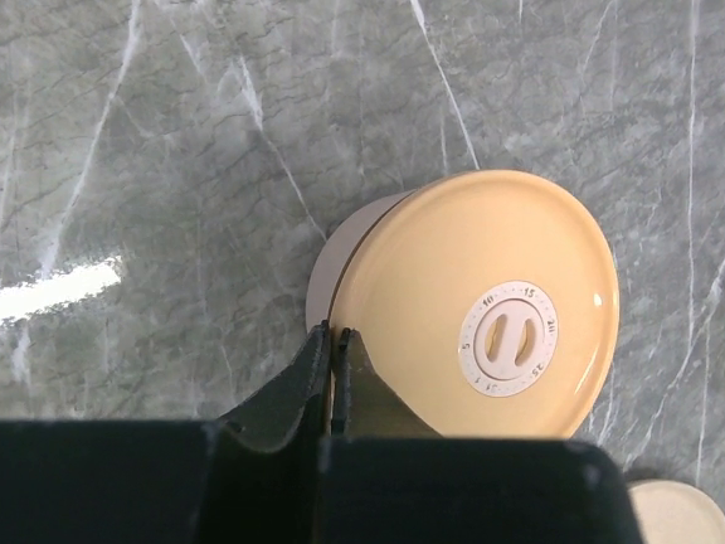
Which is closer: the spot at pixel <375, 249>, the pot at <336, 246>?
the spot at pixel <375, 249>
The spot at pixel <358, 121> nearer to the lens than the spot at pixel <383, 302>? (yes/no)
no
which is deeper the spot at pixel <666, 39> or the spot at pixel <369, 116>
the spot at pixel <666, 39>
Is the spot at pixel <57, 257> nearer than 0.4 m to the camera or not? (yes/no)
yes
Measure the straight-line distance from the pot at <336, 246> to the spot at pixel <358, 121>. Measure in meters. A rough figure will do.
around 0.07 m
Given 0.091 m, is the spot at pixel <220, 343> nearer the camera than that? (yes/no)
no
